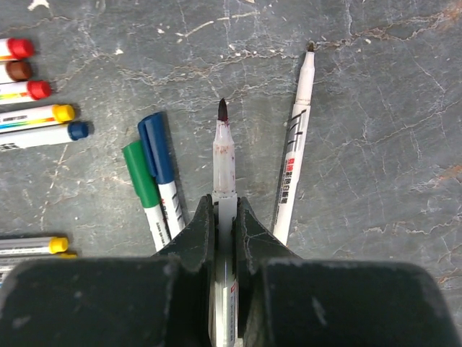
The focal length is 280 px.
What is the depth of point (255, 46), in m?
0.16
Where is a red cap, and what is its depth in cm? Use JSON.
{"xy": [39, 90], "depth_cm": 15.3}
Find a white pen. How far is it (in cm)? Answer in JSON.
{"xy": [300, 112], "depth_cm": 16.4}
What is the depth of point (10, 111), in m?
0.16
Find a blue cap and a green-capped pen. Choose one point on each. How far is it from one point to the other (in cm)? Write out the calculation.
Blue cap: pixel (151, 129), depth ≈ 16.1 cm
Green-capped pen: pixel (143, 182), depth ≈ 17.0 cm
Difference in the image plane ≈ 3.1 cm
Depth difference = 17.0 - 16.1 = 0.9 cm
Straight-line distance = sqrt(difference in the image plane^2 + depth difference^2) = sqrt(3.1^2 + 0.9^2) = 3.2 cm
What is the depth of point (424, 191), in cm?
19.3
